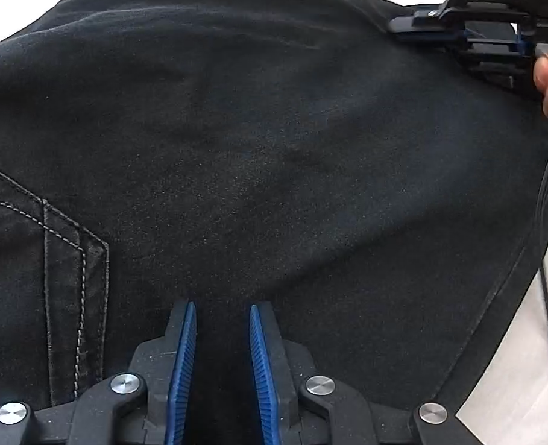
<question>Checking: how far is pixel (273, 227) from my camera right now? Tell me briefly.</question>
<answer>Depth: 15.1 cm.</answer>
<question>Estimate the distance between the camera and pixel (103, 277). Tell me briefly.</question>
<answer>Maybe 12.4 cm.</answer>
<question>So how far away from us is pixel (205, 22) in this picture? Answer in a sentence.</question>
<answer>That's 17.5 cm.</answer>
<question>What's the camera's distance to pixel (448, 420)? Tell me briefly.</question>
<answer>Maybe 6.6 cm.</answer>
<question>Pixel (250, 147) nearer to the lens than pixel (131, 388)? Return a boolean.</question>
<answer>False</answer>
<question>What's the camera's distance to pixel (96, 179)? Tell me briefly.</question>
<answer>Close to 13.4 cm.</answer>
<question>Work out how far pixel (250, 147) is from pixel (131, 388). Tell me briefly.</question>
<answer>Estimated: 11.4 cm.</answer>
